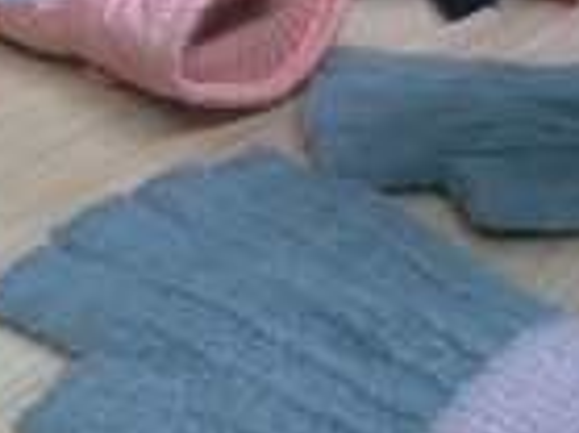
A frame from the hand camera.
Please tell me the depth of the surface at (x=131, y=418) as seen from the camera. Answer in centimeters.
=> 16.5 centimetres.
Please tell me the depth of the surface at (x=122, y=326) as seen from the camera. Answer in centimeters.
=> 19.0 centimetres.
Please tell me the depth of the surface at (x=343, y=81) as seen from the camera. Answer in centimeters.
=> 30.1 centimetres.
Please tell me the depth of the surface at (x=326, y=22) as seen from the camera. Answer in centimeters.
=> 31.3 centimetres.
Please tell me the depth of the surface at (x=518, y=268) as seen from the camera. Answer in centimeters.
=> 23.2 centimetres.
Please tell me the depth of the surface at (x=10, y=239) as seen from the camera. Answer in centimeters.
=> 22.7 centimetres.
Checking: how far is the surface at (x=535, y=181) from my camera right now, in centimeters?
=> It's roughly 25.4 centimetres from the lens.
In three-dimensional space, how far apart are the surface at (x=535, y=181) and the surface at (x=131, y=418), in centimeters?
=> Roughly 13.9 centimetres.
